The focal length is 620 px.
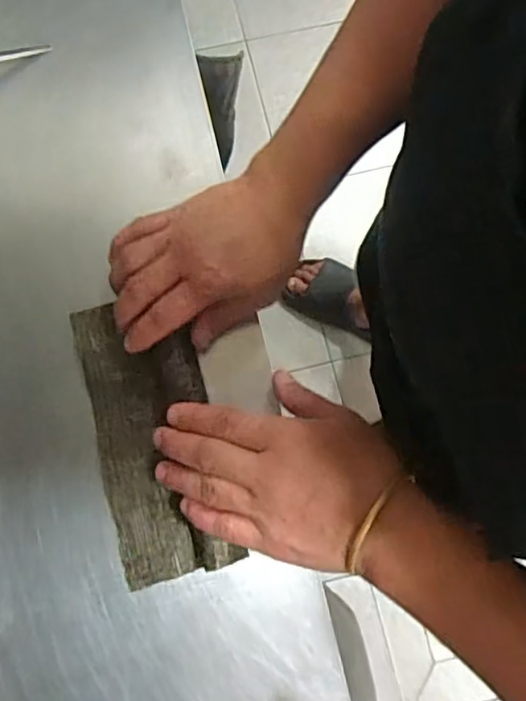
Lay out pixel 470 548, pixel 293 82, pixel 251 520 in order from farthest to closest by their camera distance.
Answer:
1. pixel 293 82
2. pixel 251 520
3. pixel 470 548

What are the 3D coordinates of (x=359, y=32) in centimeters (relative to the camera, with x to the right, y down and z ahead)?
(6.3, -20.7, 37.7)

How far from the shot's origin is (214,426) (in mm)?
426

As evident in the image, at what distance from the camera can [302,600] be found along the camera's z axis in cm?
46.8

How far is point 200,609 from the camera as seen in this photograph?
46.1cm

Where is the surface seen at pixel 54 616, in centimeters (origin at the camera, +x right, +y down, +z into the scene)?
(-14.5, 18.0, 45.6)

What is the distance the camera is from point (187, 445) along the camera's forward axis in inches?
16.99

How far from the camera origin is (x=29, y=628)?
45.4 centimetres

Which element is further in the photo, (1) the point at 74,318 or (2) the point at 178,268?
(1) the point at 74,318

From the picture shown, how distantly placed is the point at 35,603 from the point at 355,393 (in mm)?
903

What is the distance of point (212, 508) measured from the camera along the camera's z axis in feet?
1.383

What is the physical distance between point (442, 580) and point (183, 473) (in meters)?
0.172

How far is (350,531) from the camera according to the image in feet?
1.277

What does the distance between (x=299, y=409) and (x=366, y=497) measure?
0.081 m

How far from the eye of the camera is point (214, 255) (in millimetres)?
416

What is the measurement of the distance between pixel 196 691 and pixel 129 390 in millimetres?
206

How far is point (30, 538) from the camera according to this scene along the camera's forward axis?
1.510 ft

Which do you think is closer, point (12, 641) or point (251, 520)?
point (251, 520)

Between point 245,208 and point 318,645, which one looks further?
point 318,645

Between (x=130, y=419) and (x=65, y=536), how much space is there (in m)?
0.092

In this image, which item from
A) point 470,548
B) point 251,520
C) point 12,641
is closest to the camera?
point 470,548

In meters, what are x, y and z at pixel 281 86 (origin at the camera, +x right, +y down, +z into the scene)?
(0.045, -0.621, 1.373)

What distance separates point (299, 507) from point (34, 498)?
0.209 metres
